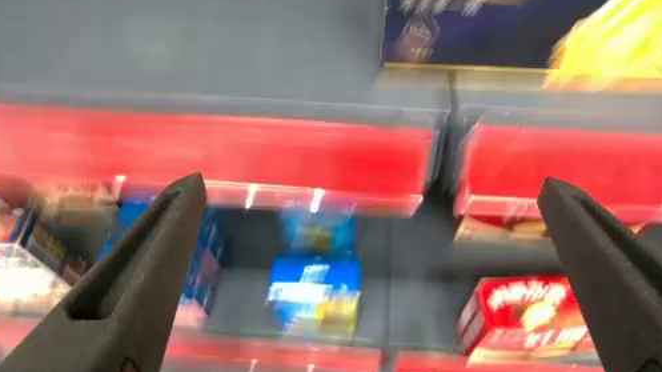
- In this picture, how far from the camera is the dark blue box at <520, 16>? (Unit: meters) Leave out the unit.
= 0.203
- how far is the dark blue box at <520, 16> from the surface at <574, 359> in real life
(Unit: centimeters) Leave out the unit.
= 48.4
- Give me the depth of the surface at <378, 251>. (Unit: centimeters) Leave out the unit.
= 61.7
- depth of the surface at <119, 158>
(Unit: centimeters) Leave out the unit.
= 23.8
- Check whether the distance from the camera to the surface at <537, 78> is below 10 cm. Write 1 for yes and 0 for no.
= 0
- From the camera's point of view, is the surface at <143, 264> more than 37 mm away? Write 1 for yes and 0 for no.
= 1
